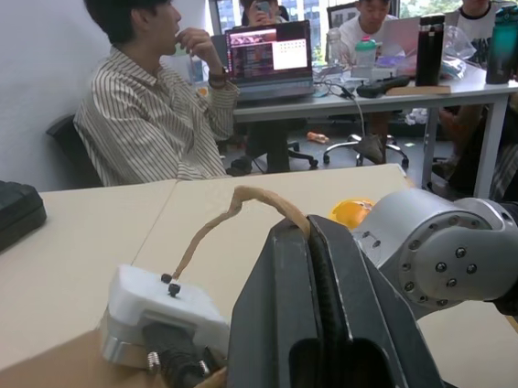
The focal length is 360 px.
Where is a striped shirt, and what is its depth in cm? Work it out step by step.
Pixel: (146, 127)
Opposite edges: (79, 107), (217, 150)
Size in the image = sqrt((217 - 79)^2 + (150 - 107)^2) = 145 px
Real size: about 37.2 cm
Depth = focal length * real size / size in the image = 360 * 37.2 / 145 = 92.4 cm
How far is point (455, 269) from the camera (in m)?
0.19
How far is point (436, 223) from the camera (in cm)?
17.9
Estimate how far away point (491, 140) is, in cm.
111.5
